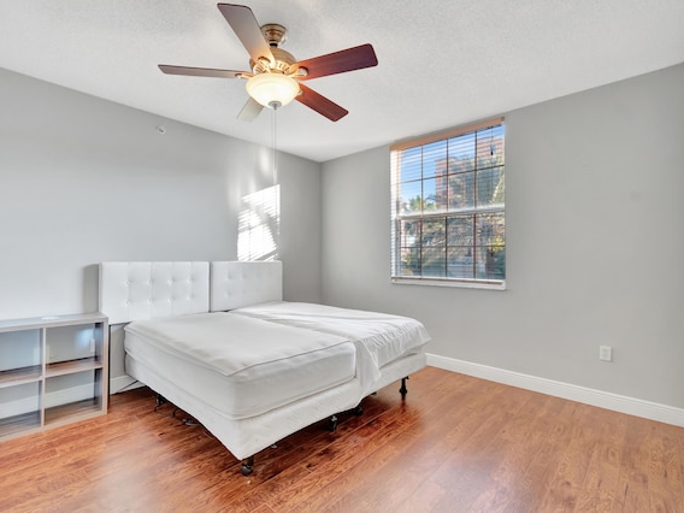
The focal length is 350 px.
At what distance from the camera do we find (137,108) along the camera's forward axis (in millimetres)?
3066

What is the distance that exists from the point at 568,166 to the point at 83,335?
4.17m

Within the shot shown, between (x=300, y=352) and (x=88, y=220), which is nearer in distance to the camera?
(x=300, y=352)

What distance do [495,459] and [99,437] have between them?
2459 millimetres

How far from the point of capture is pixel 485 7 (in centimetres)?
188

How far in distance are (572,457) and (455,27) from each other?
2.58m

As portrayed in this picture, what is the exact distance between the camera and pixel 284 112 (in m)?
3.22

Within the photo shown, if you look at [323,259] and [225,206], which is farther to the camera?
[323,259]

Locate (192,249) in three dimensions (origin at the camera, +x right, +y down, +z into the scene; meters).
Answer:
(-1.52, -0.07, 3.46)

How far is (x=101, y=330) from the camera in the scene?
259 cm

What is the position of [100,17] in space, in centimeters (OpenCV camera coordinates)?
(-134, -133, 189)

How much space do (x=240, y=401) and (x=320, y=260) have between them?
3.26 m

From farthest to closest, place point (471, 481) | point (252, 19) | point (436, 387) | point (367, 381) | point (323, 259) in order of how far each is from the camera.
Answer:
point (323, 259) > point (436, 387) > point (367, 381) > point (471, 481) > point (252, 19)

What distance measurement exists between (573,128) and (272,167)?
305 centimetres

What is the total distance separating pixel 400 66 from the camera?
8.00 ft

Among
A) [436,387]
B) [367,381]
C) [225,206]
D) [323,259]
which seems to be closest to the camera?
[367,381]

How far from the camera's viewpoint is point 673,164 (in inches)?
99.1

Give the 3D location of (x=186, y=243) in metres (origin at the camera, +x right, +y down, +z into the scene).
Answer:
(-1.56, -0.13, 3.42)

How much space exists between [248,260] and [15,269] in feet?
6.61

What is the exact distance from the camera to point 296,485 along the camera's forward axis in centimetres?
176

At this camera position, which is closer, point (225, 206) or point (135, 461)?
point (135, 461)

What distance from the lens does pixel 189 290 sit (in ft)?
10.8

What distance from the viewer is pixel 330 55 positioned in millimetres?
1730
